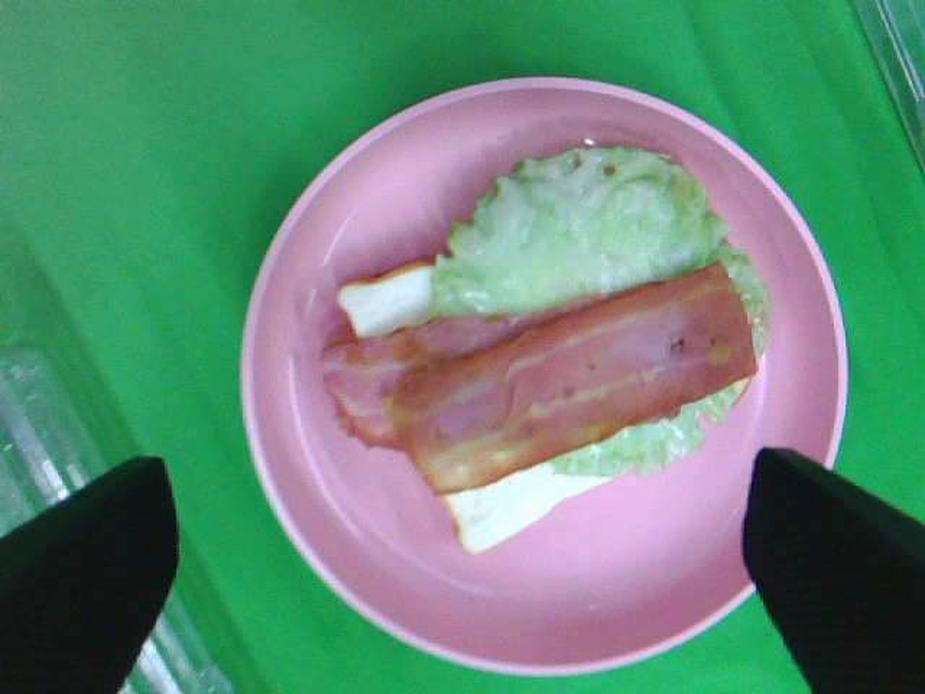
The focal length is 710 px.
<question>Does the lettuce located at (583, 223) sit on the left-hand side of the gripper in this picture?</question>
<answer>No</answer>
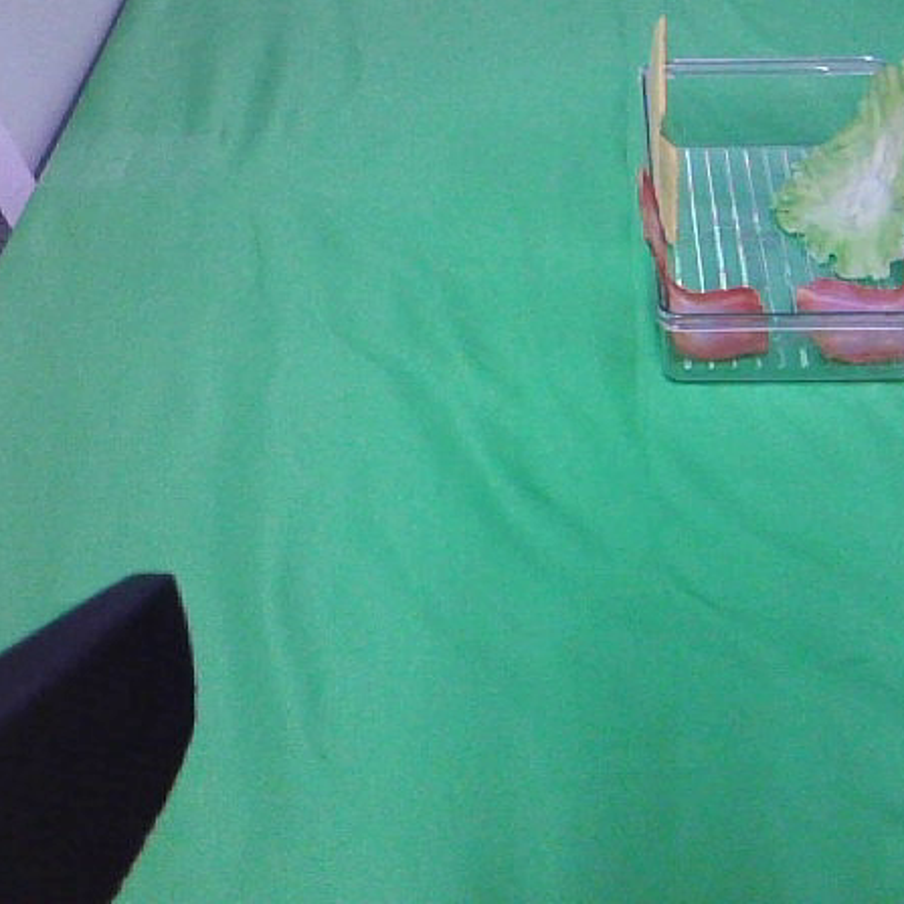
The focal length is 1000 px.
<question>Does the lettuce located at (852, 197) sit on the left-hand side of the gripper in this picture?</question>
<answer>No</answer>
